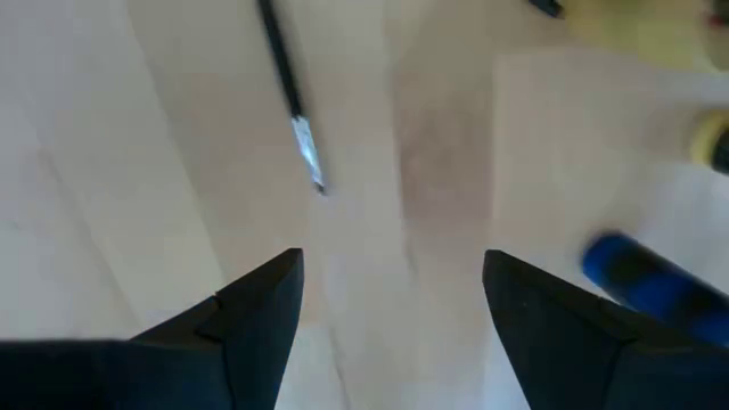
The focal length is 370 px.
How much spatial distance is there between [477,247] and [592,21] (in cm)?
11.6

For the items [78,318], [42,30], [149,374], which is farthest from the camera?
[78,318]

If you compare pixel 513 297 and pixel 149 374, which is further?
pixel 513 297

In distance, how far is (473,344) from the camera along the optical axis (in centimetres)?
23.4

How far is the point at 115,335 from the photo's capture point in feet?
0.60

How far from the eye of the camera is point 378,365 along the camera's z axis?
0.739 feet

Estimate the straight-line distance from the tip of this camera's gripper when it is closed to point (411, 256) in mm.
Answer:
90

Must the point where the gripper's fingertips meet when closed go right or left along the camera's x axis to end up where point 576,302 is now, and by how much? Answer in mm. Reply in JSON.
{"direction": "right", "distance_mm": 31}

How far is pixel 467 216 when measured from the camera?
7.59 inches

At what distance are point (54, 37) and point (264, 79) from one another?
2.85 inches

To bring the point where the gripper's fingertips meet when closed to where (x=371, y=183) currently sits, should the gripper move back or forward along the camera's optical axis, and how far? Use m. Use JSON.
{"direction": "forward", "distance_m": 0.066}

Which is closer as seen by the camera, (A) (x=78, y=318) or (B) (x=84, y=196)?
(B) (x=84, y=196)

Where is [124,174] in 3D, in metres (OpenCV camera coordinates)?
(-0.099, -0.011, 0.153)

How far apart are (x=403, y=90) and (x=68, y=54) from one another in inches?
4.99

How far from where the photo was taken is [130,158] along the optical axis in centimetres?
15.1

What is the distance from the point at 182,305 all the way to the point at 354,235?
9.2 centimetres

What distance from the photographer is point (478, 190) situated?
0.616 ft

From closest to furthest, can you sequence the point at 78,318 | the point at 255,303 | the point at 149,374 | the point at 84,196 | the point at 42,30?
the point at 149,374 < the point at 255,303 < the point at 42,30 < the point at 84,196 < the point at 78,318

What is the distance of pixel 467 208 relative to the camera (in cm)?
19.1

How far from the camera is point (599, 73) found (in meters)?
0.17

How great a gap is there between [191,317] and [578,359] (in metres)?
0.07

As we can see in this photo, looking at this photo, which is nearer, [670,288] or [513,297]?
[513,297]

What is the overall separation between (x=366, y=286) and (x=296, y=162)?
0.257 ft

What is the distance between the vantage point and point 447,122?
0.556ft

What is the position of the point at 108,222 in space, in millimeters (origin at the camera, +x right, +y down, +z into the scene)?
(-110, 9, 160)

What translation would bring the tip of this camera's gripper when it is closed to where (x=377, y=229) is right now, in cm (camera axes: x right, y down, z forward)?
(-0.3, -0.5, 7.7)

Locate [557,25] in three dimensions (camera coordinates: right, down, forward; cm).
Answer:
(8.5, -7.7, 16.0)
